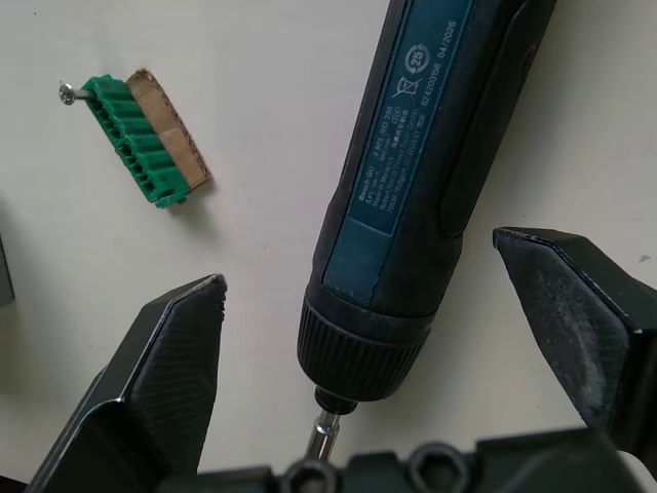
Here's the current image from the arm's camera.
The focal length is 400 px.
Question: Estimate the true distance between point 577,199 and point 518,392. Answer in cm.
Answer: 6.0

Question: Please determine how far apart point 276,73 and point 453,232 are. Answer in cm.
Answer: 6.9

Question: which is nearer, point 176,139 or point 577,199
Answer: point 577,199

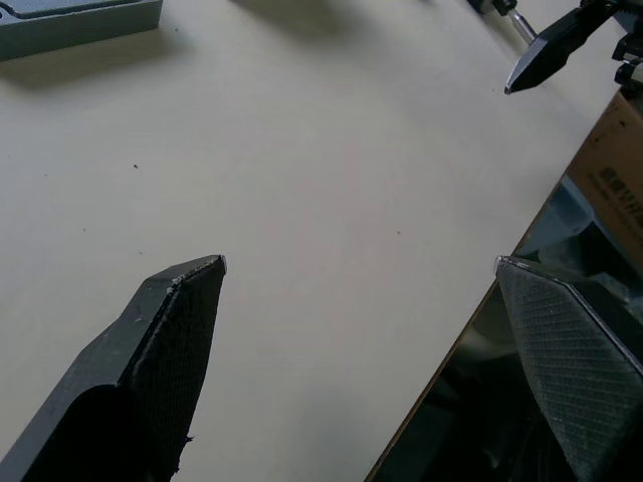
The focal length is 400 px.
Question: Estimate the true distance between point 110,335 and point 304,276. Answer in cm.
Answer: 11.2

Question: Please determine how far apart point 525,332 and point 182,410 are. Answer in cm.
Answer: 7.5

Question: which is nearer, point 354,203 or point 110,335
Answer: point 110,335

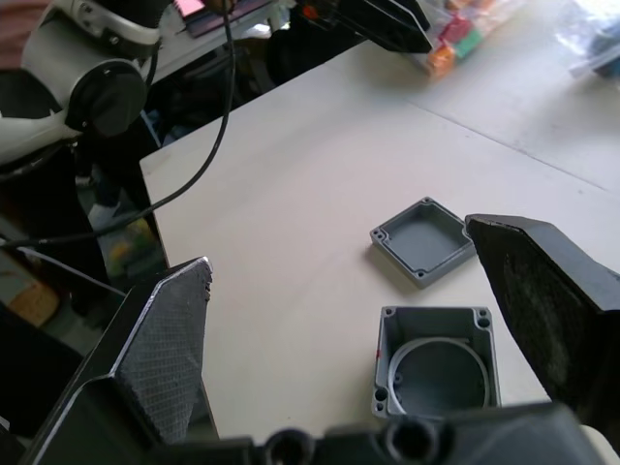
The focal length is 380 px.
Question: Estimate the true distance between point 114,336 and point 457,33. Answer in cm.
Answer: 56.1

Question: Please determine how far apart point 48,86 and point 201,360 are. Answer in cm.
Answer: 28.5

Question: which is nearer, point 201,360 or point 511,88
Answer: point 201,360

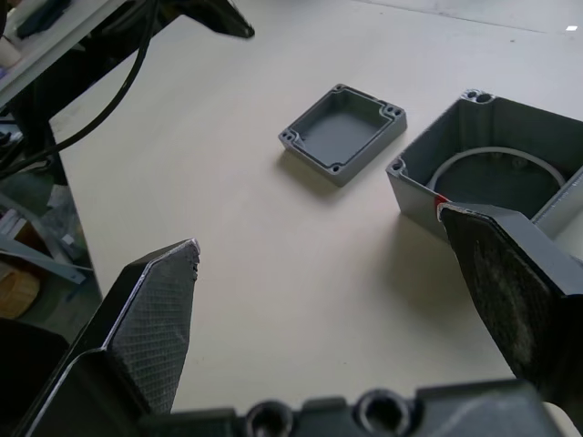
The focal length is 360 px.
Question: Estimate the true distance between point 154,404 and point 402,269. Answer in cm.
Answer: 16.6

Question: Please determine how far apart point 363,273 and point 541,300 are. Answer in cm.
Answer: 15.3

Question: which is nearer, point 420,360 or point 402,269
Answer: point 420,360

